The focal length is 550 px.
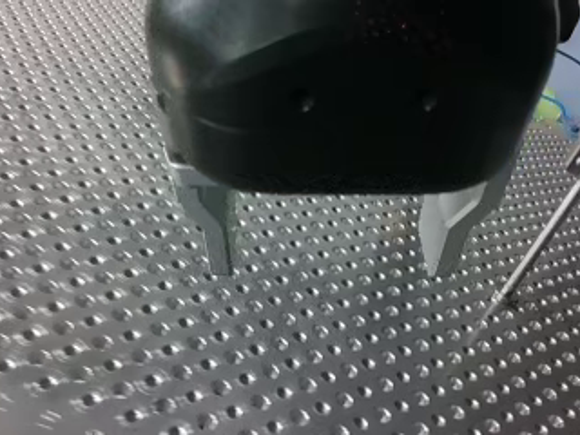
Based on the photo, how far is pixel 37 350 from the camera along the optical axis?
0.815ft

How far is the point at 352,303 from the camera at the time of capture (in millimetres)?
336

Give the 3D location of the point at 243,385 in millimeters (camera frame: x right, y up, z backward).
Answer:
(-22, -81, -265)

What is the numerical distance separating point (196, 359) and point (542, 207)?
1.292 ft

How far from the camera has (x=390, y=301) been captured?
1.140ft

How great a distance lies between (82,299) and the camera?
0.28m

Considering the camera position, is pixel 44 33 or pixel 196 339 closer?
pixel 196 339

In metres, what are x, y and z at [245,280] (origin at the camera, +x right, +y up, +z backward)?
(-0.026, -0.037, -0.326)

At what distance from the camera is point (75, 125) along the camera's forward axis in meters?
0.41

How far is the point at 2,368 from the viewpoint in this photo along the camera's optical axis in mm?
238

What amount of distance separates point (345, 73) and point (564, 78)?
0.96 metres

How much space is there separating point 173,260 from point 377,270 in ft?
0.45

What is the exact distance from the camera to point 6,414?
221 mm

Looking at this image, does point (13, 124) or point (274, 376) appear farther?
point (13, 124)

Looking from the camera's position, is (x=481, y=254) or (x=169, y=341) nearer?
(x=169, y=341)

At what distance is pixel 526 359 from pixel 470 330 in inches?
1.45

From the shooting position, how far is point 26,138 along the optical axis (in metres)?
0.38

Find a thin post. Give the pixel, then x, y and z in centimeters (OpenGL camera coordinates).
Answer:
(555,222), at (16.8, -0.3, -34.9)
